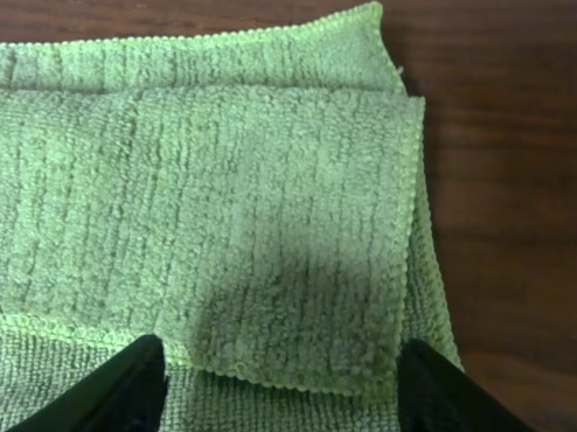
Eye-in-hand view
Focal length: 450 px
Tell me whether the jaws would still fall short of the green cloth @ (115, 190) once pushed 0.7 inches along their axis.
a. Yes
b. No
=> a.
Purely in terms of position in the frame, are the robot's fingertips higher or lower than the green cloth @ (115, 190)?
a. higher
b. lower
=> b.
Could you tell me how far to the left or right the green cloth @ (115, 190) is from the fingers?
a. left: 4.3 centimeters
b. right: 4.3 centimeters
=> a.
